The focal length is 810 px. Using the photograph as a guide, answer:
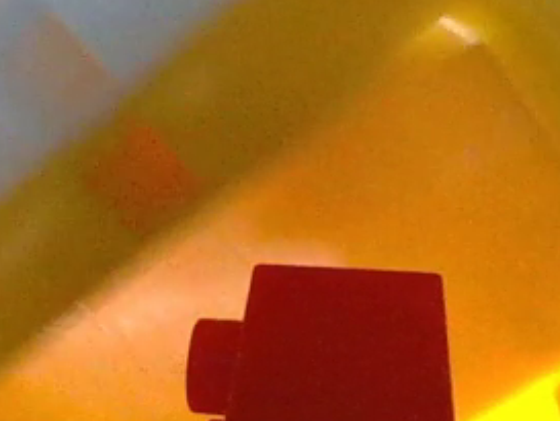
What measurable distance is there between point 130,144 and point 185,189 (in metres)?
0.013

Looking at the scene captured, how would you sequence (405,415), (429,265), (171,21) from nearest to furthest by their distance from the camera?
(405,415) → (171,21) → (429,265)

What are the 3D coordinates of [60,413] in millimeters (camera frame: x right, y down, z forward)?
(-46, 42, 169)

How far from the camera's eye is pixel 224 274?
0.506ft

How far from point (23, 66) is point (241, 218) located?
0.046m

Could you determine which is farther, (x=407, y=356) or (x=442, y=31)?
(x=442, y=31)

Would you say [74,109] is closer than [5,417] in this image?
Yes

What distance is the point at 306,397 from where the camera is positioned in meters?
0.077

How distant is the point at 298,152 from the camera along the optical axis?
143 mm

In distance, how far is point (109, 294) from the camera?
157mm

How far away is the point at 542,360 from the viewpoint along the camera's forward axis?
0.162 metres

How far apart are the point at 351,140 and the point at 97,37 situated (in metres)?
0.047

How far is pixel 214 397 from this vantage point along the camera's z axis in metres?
0.090

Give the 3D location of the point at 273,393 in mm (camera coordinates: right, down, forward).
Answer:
(-1, 17, 78)

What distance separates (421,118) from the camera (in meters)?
0.140

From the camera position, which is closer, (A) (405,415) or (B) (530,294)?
(A) (405,415)

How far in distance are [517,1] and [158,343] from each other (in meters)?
0.093

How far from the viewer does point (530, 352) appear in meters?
0.161

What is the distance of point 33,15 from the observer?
0.131m

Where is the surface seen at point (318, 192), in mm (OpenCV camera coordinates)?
(7, -3, 146)

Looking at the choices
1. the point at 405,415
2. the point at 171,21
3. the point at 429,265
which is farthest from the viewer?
the point at 429,265

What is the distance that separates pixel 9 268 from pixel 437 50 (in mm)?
88
